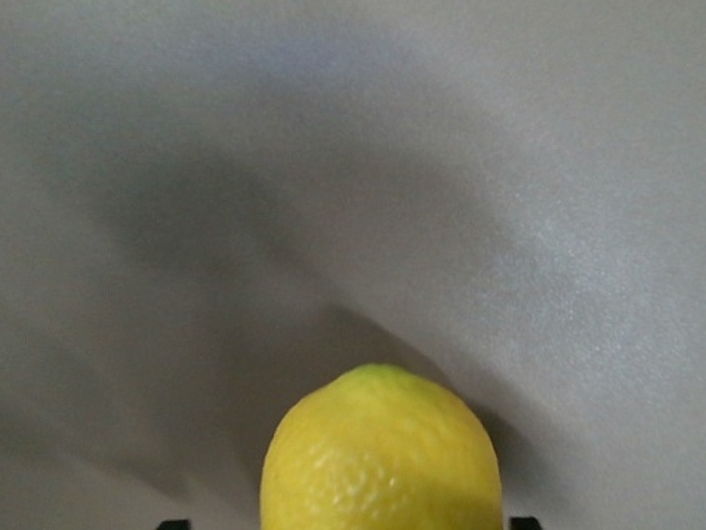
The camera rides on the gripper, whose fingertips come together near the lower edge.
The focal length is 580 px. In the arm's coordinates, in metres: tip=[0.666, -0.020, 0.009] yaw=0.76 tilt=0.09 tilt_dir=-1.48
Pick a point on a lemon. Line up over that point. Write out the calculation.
Lemon: pixel (381, 523)
Spot straight below the gripper: (352, 529)
Error right in the image: about 0.011 m
Error up in the image: about 0.024 m
Image right, in the arm's axes = (cos(yaw), sin(yaw)) = (cos(0.76), sin(0.76)) = (0.725, 0.689)
Image up, in the arm's axes = (-sin(yaw), cos(yaw)) = (-0.689, 0.725)
Move = error right * image right + error up * image up = 0.011 * (0.725, 0.689) + 0.024 * (-0.689, 0.725) = (-0.009, 0.025) m
Goal = tip + move = (0.666, -0.020) + (-0.009, 0.025) = (0.657, 0.005) m
Distance to move = sqrt((-0.009)^2 + 0.025^2) = 0.027 m
Already lined up (within 0.02 m)? 0.027 >= 0.02, so no
